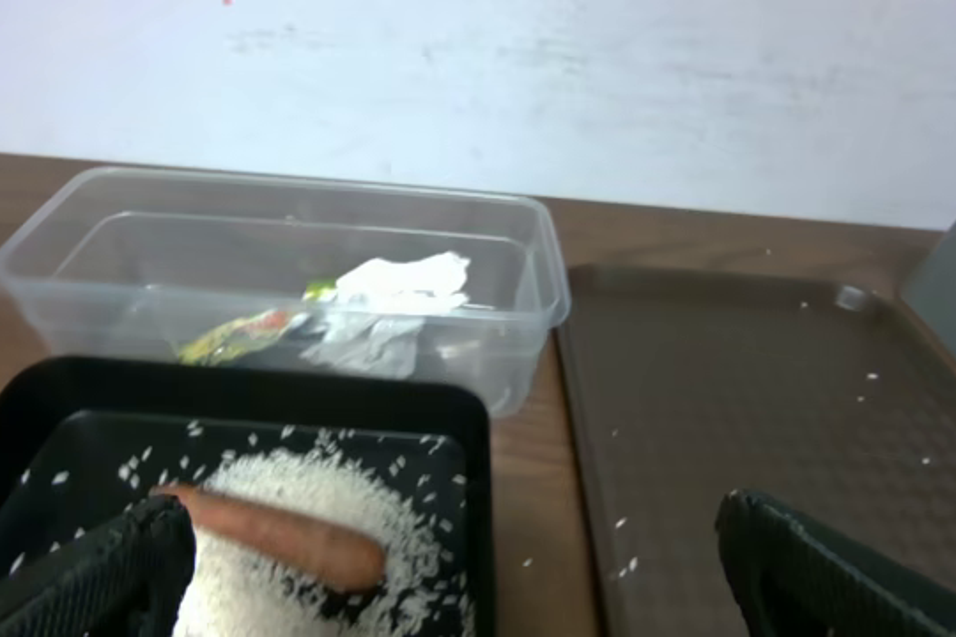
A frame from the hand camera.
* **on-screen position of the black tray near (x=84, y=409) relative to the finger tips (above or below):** above
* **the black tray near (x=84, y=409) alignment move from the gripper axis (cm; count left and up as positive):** [22.8, -13.3]
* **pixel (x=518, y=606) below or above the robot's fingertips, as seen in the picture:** below
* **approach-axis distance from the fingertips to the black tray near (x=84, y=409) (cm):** 22.1
